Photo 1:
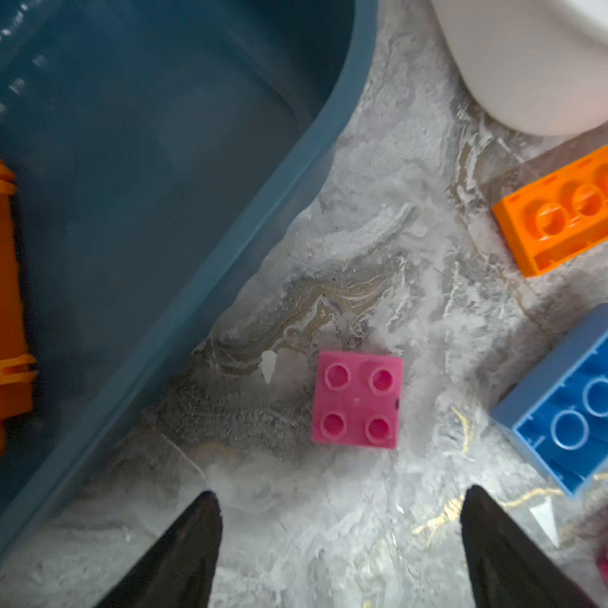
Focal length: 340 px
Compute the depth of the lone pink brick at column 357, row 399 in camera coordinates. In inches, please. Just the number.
4.9
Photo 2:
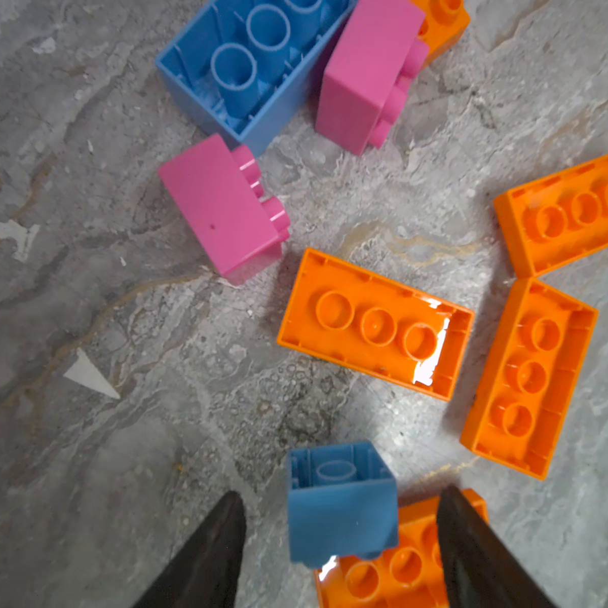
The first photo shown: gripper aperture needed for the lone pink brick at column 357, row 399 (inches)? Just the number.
1.2
